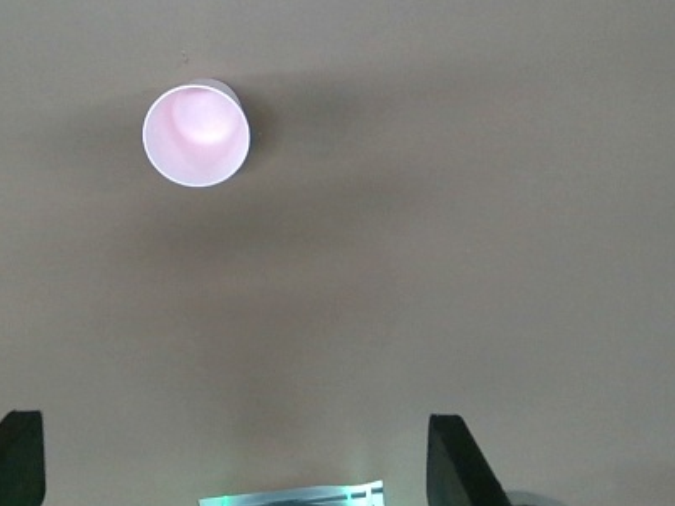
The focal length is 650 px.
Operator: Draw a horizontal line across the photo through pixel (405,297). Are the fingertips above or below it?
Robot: below
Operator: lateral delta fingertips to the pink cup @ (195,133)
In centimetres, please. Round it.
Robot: 6 cm left
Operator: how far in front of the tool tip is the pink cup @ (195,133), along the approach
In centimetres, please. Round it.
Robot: ~38 cm
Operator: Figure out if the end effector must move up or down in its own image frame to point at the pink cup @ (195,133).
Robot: up
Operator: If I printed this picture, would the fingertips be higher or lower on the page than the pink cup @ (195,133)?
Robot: lower
